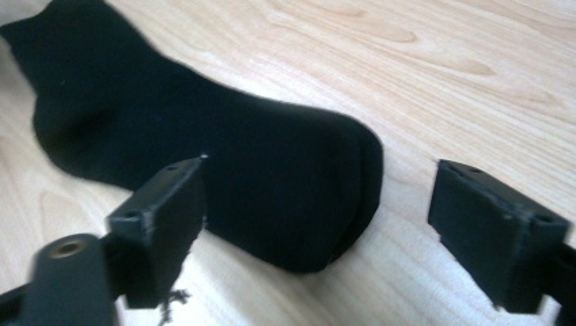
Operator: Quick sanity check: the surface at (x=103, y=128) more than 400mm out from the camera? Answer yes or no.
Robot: no
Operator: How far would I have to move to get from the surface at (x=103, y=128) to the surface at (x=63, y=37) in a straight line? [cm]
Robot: 9.9cm
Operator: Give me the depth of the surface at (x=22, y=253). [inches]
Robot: 5.8in
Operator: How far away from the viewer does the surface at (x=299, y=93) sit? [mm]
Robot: 181mm
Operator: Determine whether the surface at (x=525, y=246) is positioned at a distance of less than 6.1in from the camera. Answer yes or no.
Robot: yes
